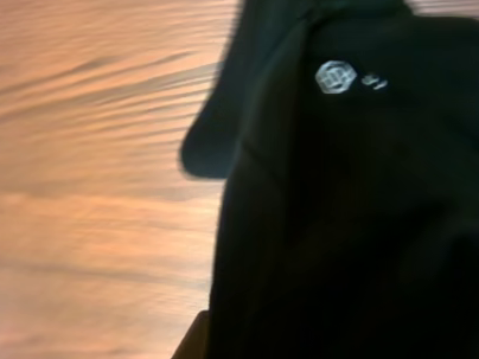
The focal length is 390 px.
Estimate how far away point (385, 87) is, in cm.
27.3
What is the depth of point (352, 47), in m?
0.269
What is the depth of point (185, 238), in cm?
34.1
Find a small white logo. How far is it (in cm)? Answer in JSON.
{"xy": [336, 75], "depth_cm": 27.9}
